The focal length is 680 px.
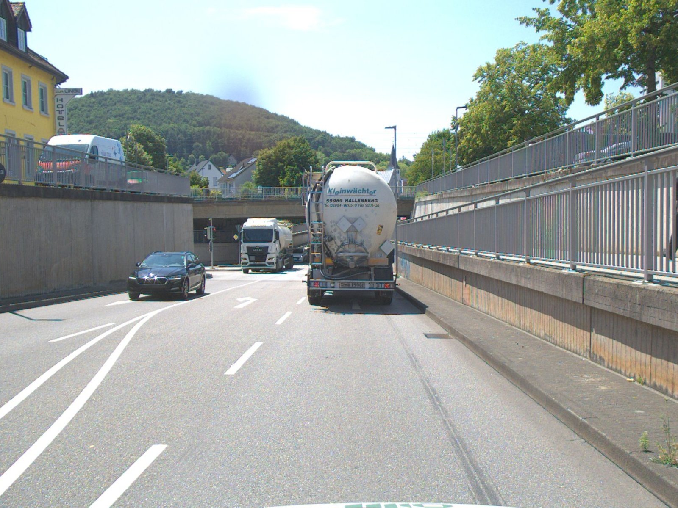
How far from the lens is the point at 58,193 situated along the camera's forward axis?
22636 millimetres

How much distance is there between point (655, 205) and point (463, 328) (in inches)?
236

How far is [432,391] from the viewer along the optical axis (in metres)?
7.64

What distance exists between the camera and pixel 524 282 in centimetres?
1169

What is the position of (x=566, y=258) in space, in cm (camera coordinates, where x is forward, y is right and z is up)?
(993, 334, -6)

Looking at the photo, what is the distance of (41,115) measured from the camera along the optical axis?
135 ft

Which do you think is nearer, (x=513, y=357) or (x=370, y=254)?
(x=513, y=357)

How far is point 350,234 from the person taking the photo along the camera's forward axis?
1781 centimetres

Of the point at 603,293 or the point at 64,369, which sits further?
the point at 64,369

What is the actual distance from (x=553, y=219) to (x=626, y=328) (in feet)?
10.5

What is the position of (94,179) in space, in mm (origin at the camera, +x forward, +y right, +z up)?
(26435, -9310, 2712)

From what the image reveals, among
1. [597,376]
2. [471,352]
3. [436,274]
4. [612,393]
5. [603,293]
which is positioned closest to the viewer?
[612,393]

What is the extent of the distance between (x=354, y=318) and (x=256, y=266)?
34.3 m

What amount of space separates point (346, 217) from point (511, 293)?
5963 mm

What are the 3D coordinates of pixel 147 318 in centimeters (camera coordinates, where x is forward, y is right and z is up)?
(1577, -436, -140)

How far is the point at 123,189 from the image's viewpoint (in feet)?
97.7

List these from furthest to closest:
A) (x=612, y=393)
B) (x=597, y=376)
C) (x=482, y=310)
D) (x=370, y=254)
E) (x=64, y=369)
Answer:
(x=370, y=254), (x=482, y=310), (x=64, y=369), (x=597, y=376), (x=612, y=393)

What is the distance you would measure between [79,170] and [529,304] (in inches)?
728

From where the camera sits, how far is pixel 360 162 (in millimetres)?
18565

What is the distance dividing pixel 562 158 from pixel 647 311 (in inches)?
604

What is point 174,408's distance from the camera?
266 inches

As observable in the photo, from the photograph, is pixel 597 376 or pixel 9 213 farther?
pixel 9 213

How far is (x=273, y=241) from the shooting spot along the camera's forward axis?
49.9 m
